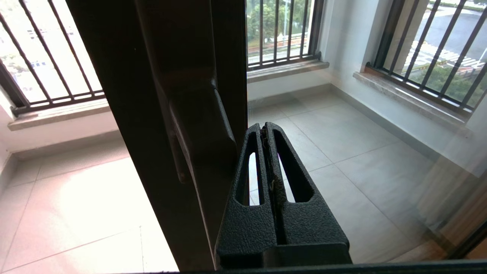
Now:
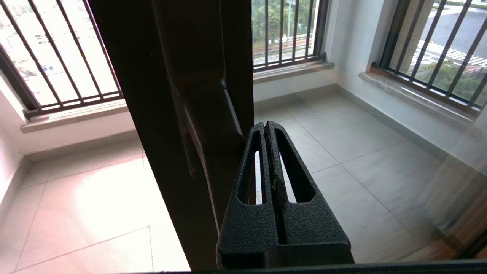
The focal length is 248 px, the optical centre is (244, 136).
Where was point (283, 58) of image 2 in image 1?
[278, 57]
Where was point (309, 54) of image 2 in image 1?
[304, 53]
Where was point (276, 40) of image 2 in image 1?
[272, 39]
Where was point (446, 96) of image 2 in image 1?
[438, 97]
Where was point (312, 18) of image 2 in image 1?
[308, 18]
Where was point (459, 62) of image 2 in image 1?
[452, 63]
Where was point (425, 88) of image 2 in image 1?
[418, 88]
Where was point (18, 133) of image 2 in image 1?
[6, 130]
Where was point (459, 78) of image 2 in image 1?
[452, 79]
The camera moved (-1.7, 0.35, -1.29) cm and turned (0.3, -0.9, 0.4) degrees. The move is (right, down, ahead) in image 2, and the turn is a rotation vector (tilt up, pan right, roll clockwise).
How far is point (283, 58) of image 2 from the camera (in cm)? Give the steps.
Same point in image 1: (278, 57)
Lens distortion: small
Corrected for the turn = (278, 57) rotated by (-0.3, 0.9, -0.4) degrees = (281, 58)
Parallax in x = 281 - 283 = -2 px, too small to triangulate
Depth by eye ≈ 199.8 cm
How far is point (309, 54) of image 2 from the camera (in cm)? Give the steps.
Same point in image 1: (304, 53)
Lens distortion: small
Corrected for the turn = (304, 53) rotated by (-0.3, 0.9, -0.4) degrees = (307, 54)
Parallax in x = 307 - 309 = -2 px, too small to triangulate
Depth by eye ≈ 205.6 cm
